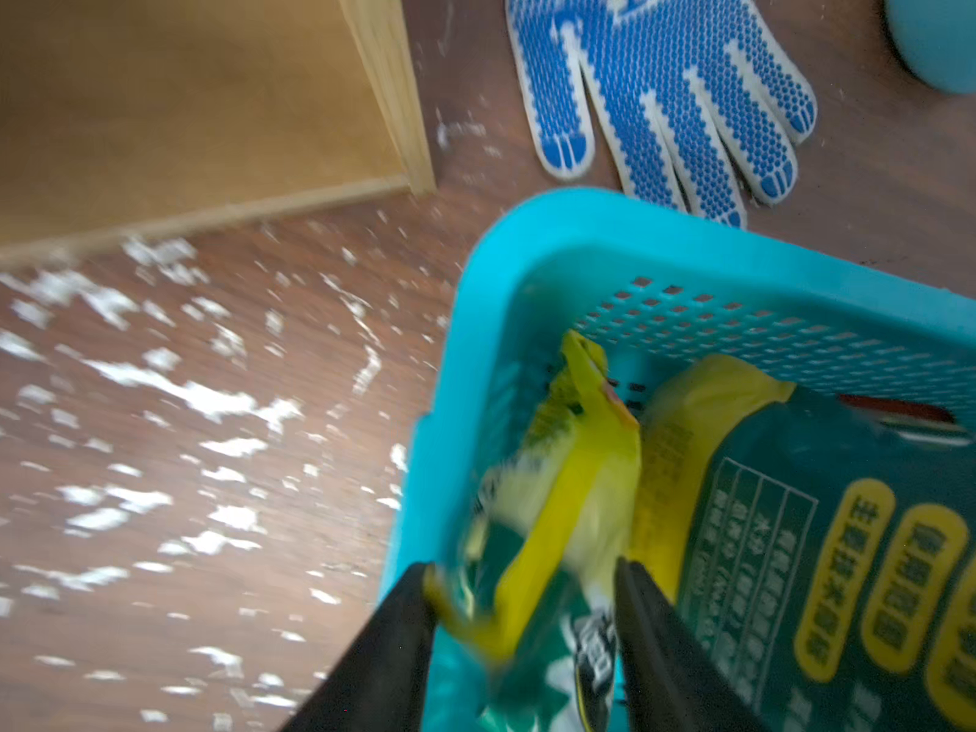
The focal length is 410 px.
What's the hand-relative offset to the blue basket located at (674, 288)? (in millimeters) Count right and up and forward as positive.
47, 50, 60
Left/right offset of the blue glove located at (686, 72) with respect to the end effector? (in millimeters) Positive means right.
85
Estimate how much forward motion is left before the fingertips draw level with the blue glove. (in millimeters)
190
